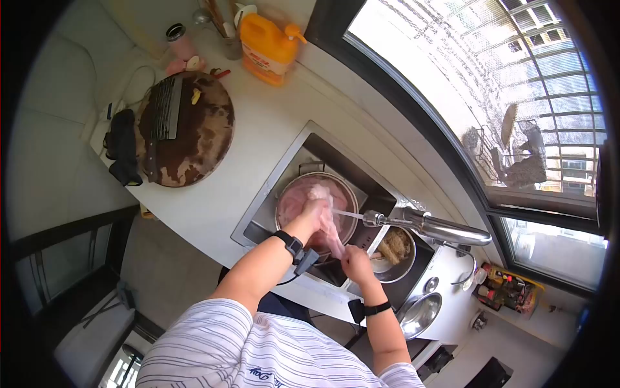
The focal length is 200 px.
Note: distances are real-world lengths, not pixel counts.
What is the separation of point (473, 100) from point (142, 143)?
3.665 ft

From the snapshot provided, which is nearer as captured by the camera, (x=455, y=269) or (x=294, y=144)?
(x=294, y=144)

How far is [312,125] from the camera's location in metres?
0.547

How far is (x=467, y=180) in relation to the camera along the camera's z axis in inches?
17.83

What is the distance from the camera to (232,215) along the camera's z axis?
1.697 ft

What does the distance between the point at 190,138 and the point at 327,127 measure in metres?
0.378

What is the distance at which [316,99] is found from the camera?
51.5 centimetres

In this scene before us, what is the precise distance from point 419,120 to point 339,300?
60.5cm

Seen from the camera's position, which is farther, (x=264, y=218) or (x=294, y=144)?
(x=264, y=218)

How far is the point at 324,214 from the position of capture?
1.742 feet

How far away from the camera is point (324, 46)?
0.364 meters

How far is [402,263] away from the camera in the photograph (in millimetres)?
739

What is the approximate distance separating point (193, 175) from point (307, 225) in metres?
0.322

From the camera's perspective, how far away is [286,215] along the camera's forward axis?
2.408ft

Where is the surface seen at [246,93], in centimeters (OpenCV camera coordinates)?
(-17.3, -27.0, 48.7)

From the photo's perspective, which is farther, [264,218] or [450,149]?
[264,218]

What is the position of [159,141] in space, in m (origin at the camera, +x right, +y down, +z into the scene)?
(-0.407, -0.133, 0.416)

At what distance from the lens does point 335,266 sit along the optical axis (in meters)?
0.728

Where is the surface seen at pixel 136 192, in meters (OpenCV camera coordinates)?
(-0.542, 0.008, 0.448)

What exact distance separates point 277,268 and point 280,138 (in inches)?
13.25

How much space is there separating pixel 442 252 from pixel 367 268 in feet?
1.596
